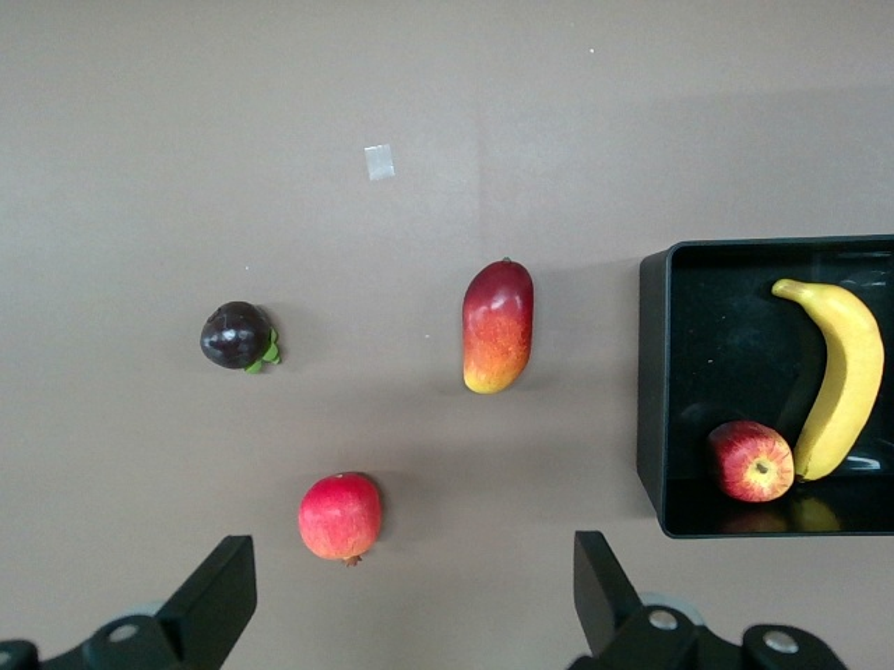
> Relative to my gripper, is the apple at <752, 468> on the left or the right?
Right
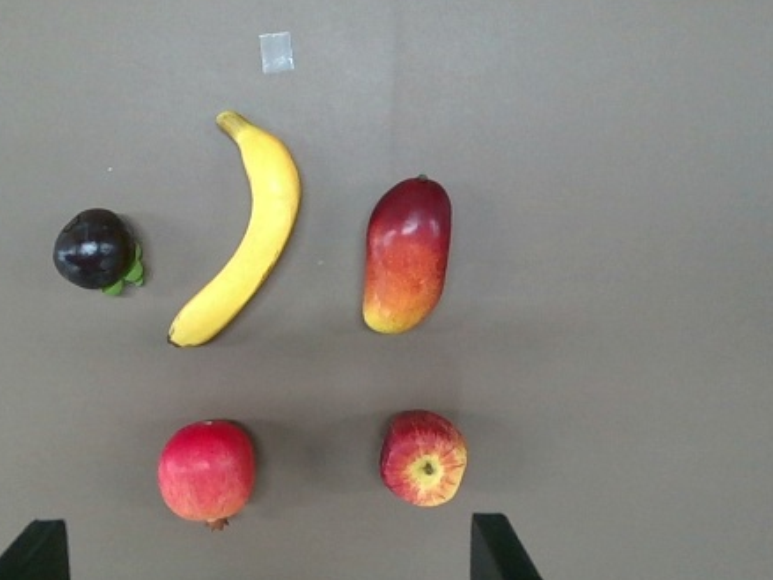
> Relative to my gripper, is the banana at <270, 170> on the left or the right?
Left
